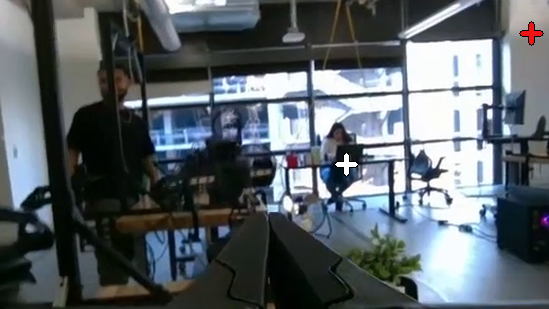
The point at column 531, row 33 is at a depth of 5.05 m.
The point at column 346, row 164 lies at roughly 4.68 m from the camera.
